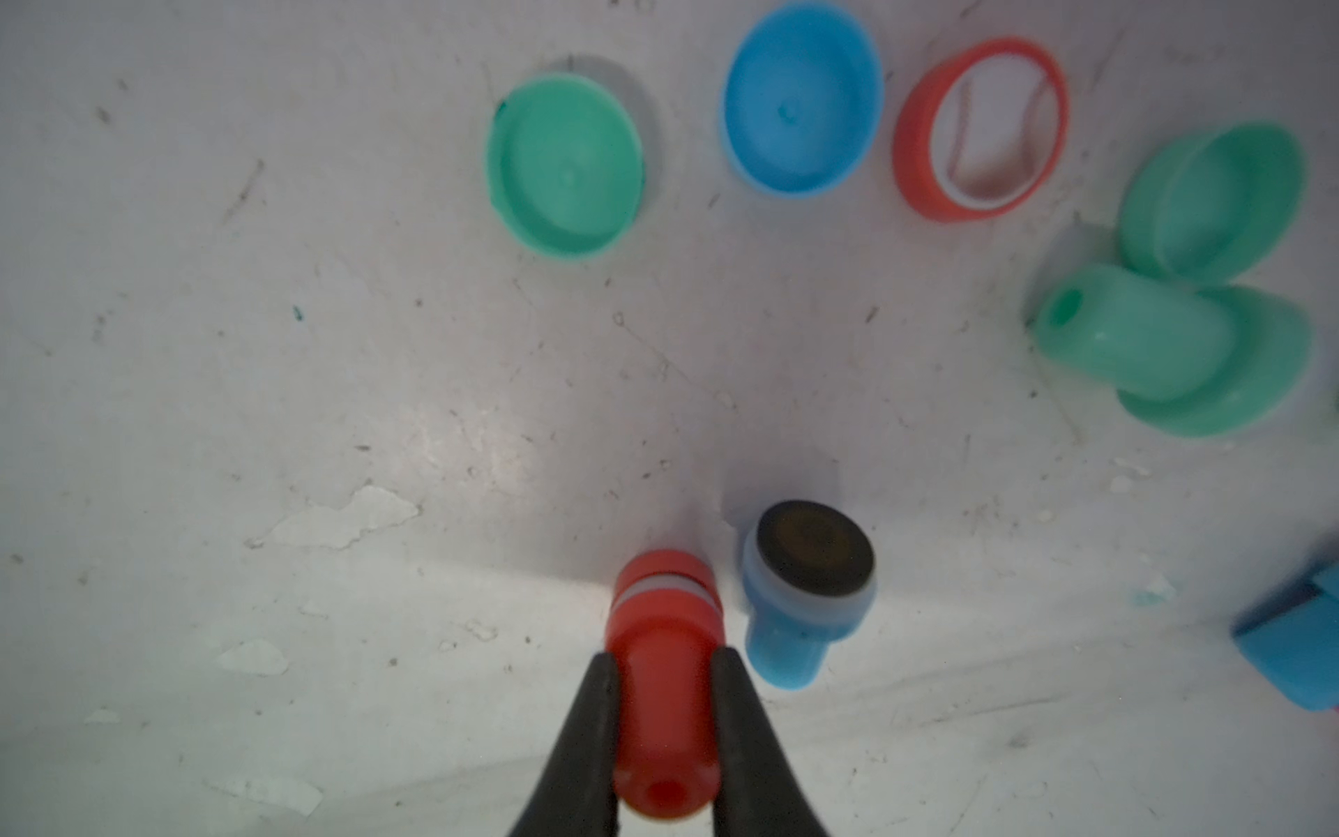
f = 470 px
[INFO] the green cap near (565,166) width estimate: 27 millimetres
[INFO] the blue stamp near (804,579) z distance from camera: 95 millimetres
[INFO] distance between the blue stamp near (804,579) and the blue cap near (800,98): 83 millimetres
